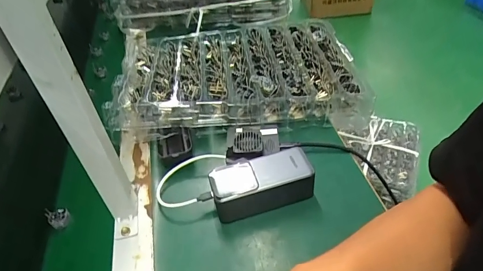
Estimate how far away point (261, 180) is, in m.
0.43
